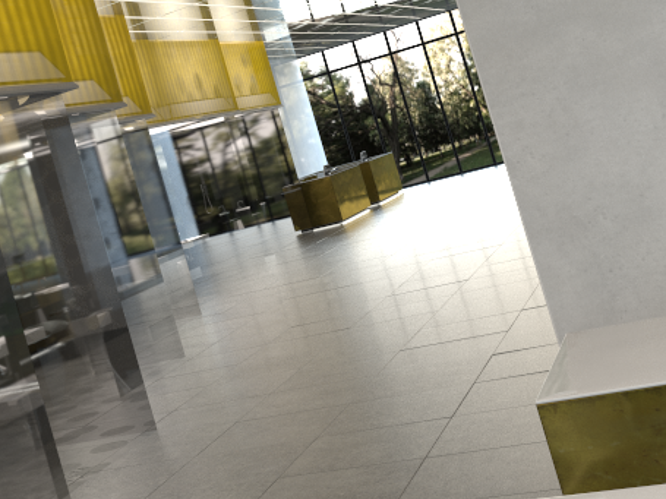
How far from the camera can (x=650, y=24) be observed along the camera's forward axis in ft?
29.1

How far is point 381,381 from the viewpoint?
1368 cm

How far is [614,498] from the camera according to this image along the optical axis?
183 inches

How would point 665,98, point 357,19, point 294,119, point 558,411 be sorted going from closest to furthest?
point 558,411 < point 665,98 < point 357,19 < point 294,119

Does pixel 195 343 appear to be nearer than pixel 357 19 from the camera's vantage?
Yes

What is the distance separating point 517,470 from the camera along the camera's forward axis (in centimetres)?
945

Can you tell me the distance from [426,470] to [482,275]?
400 inches

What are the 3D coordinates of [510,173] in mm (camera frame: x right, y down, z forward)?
(1156, -533, 9209)

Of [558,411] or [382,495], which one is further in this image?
[382,495]

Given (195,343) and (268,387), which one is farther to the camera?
(195,343)

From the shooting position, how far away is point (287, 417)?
12.9 metres

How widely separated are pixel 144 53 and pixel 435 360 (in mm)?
16084

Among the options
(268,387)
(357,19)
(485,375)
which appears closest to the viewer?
(485,375)

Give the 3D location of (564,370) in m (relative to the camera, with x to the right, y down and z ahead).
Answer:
(1.08, 0.59, 6.77)

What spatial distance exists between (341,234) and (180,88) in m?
6.98

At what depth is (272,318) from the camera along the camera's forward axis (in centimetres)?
2092

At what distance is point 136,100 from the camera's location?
23.2 m

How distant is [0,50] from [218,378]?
5.79 metres

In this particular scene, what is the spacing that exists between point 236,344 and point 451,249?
265 inches

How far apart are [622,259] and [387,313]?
30.7 ft

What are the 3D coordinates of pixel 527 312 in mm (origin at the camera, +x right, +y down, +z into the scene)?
(2145, 712, 15792)

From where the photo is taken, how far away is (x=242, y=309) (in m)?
23.2

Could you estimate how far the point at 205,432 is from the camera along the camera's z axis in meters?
13.1
